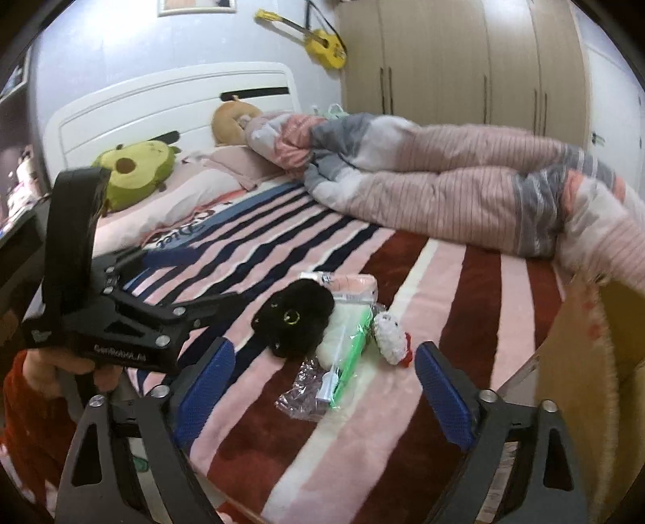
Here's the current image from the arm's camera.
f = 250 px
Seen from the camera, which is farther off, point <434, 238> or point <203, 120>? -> Point <203, 120>.
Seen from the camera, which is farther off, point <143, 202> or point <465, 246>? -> Point <143, 202>.
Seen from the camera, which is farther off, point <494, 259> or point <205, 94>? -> Point <205, 94>.
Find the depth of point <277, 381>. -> Roughly 10.0 inches.
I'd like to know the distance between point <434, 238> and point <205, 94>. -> Roughly 47.3 inches.
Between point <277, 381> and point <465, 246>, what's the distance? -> Roughly 16.0 inches.
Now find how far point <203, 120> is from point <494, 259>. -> Roughly 49.5 inches.
